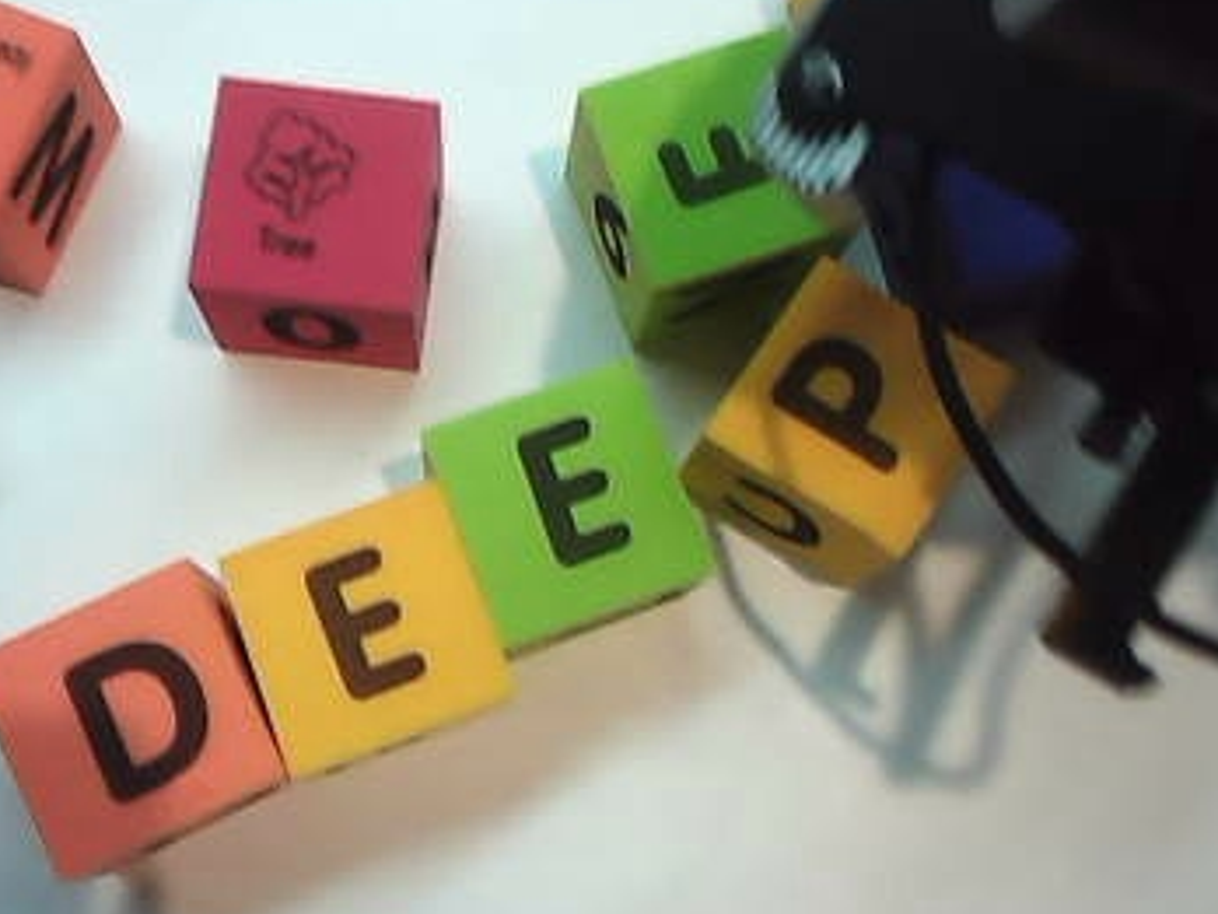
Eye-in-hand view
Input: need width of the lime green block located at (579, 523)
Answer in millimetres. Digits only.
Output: 48
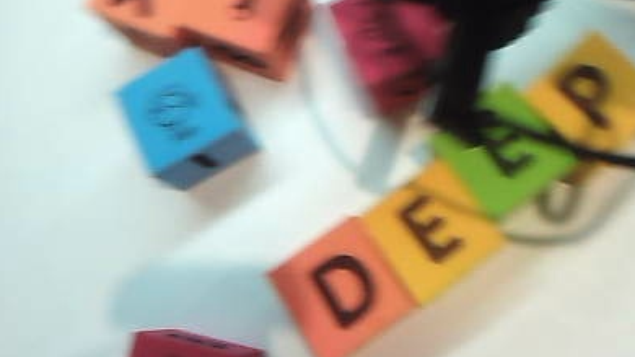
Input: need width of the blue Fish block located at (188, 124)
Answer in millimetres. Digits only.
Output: 52
